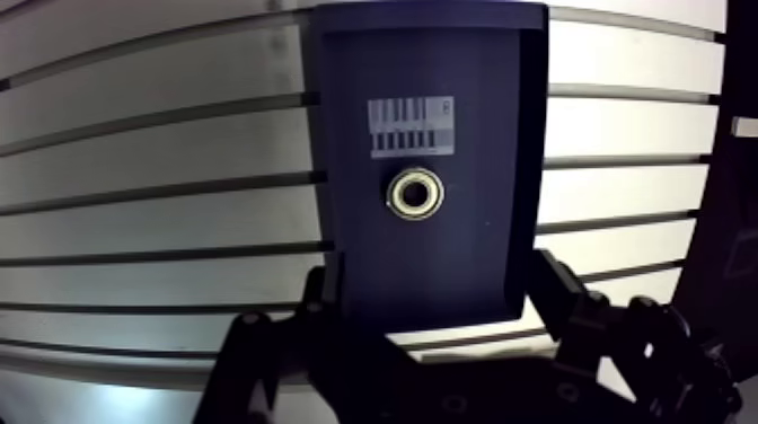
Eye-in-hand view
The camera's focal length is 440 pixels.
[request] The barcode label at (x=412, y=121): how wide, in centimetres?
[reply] About 3.4 centimetres, judging by the image.
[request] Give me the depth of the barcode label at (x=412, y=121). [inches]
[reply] It's 9.8 inches away.
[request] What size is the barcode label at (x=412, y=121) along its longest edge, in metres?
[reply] It measures roughly 0.050 metres.
